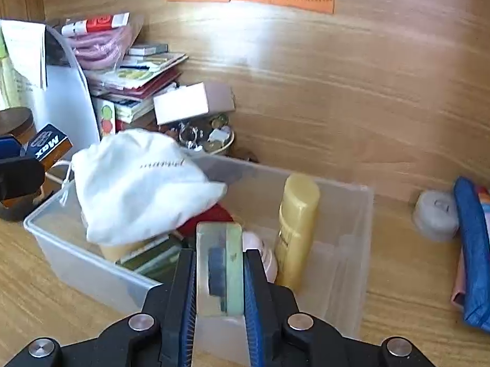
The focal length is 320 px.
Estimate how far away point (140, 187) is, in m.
0.23
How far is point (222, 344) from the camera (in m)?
0.20
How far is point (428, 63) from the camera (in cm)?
27.3
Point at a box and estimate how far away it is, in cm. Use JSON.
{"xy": [184, 103], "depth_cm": 35.4}
